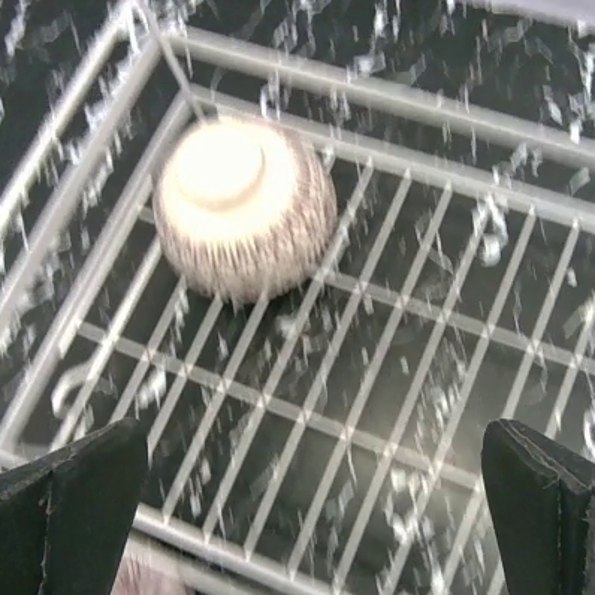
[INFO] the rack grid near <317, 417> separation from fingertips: 23.6 cm.
